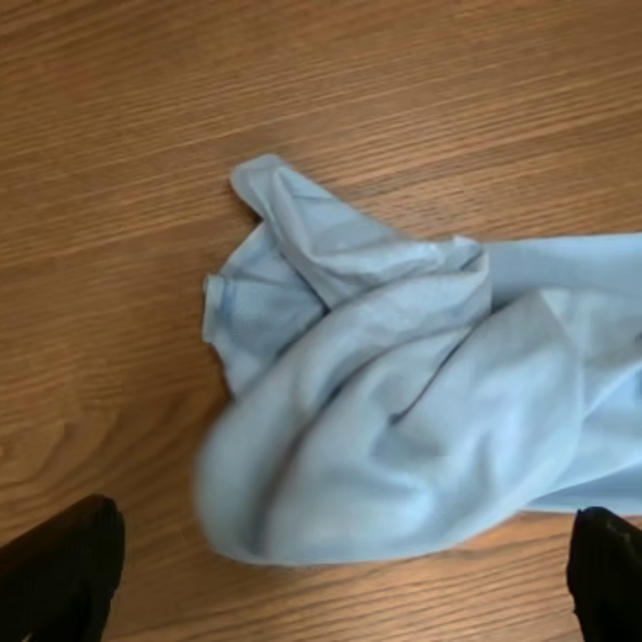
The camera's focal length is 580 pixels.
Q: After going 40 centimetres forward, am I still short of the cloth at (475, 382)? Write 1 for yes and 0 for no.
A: 0
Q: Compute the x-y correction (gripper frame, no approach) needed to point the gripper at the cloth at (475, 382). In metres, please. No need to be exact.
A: The gripper should go 0.06 metres to the right and 0.08 metres down.
